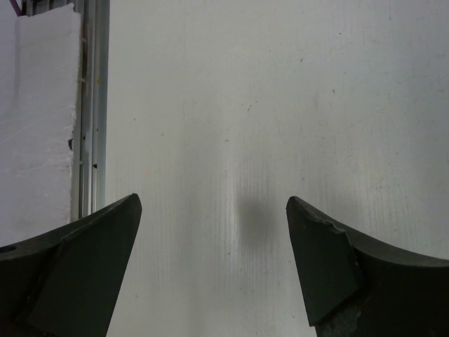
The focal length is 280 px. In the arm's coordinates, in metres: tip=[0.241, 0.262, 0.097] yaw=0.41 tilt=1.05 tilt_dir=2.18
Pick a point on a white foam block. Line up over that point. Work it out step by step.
White foam block: pixel (42, 119)
Going straight down, the gripper lands at: (248, 205)
Error right in the image ≈ -0.249 m
Error up in the image ≈ 0.097 m
Image right, in the arm's axes = (cos(yaw), sin(yaw)) = (cos(0.41), sin(0.41)) = (0.917, 0.399)
Image up, in the arm's axes = (-sin(yaw), cos(yaw)) = (-0.399, 0.917)
Move = error right * image right + error up * image up = -0.249 * (0.917, 0.399) + 0.097 * (-0.399, 0.917) = (-0.267, -0.010) m
New position = tip + move = (0.241, 0.262) + (-0.267, -0.010) = (-0.026, 0.252) m
Distance to move = sqrt((-0.267)^2 + (-0.010)^2) = 0.267 m
Lined up before moving (within 0.02 m)? 0.267 >= 0.02, so no
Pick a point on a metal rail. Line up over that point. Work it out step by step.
Metal rail: pixel (92, 105)
Going straight down, the gripper lands at: (248, 205)
Error right in the image ≈ -0.175 m
Error up in the image ≈ 0.107 m
Image right, in the arm's axes = (cos(yaw), sin(yaw)) = (cos(0.41), sin(0.41)) = (0.917, 0.399)
Image up, in the arm's axes = (-sin(yaw), cos(yaw)) = (-0.399, 0.917)
Move = error right * image right + error up * image up = -0.175 * (0.917, 0.399) + 0.107 * (-0.399, 0.917) = (-0.203, 0.028) m
New position = tip + move = (0.241, 0.262) + (-0.203, 0.028) = (0.038, 0.290) m
Distance to move = sqrt((-0.203)^2 + 0.028^2) = 0.205 m
Lined up before moving (within 0.02 m)? 0.205 >= 0.02, so no
